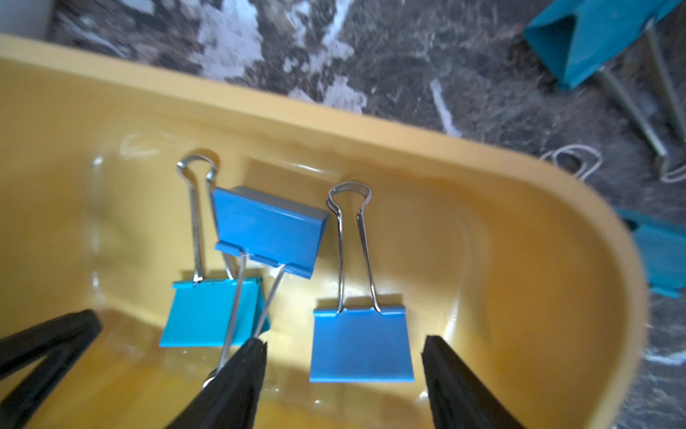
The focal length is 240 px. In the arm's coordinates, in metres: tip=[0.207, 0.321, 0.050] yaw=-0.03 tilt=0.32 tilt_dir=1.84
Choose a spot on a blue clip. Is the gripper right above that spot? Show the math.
Blue clip: at (360, 344)
Where the gripper would land: (349, 296)
Offset right in the image: about 0.008 m
Offset up in the image: about -0.019 m
Image right, in the arm's axes = (cos(yaw), sin(yaw)) = (cos(-0.03), sin(-0.03)) = (1.000, -0.030)
Image up, in the arm's axes = (-sin(yaw), cos(yaw)) = (0.030, 1.000)
Move = offset right * image right + offset up * image up = 0.008 * (1.000, -0.030) + (-0.019) * (0.030, 1.000) = (0.007, -0.019) m
Goal = tip + move = (0.207, 0.321) + (0.007, -0.019) = (0.214, 0.302) m
Length of the move = sqrt(0.007^2 + (-0.019)^2) = 0.02025 m
Lined up (within 0.02 m)? 0.02025 >= 0.02, so no
